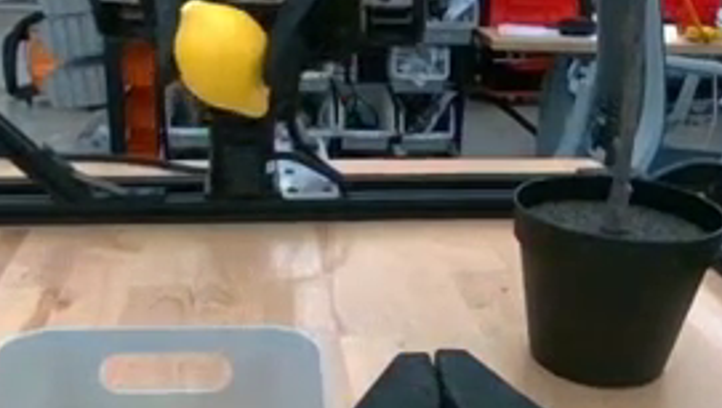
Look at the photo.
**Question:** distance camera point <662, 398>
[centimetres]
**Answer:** 48.5 centimetres.

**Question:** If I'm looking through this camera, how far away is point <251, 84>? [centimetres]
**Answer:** 40.3 centimetres.

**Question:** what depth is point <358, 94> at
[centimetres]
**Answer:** 250.1 centimetres.

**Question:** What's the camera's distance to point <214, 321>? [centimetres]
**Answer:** 55.4 centimetres.

